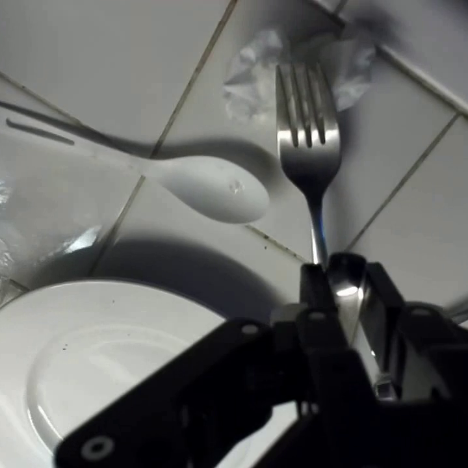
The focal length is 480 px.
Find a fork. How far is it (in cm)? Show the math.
Pixel: (305, 109)
Endpoints: (281, 166), (339, 162)
Size in the image = sqrt((339 - 281)**2 + (166 - 162)**2) = 58 px
Actual size ~ 2.5 cm
Distance from the camera = focal length * actual size / size in the image = 480 * 2.5 / 58 = 20.7 cm
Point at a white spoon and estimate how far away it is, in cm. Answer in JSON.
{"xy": [207, 181], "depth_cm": 23.6}
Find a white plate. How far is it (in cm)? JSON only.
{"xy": [77, 340], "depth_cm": 28.3}
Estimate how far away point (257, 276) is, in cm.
26.5
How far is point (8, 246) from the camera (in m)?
0.274
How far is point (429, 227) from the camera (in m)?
0.241
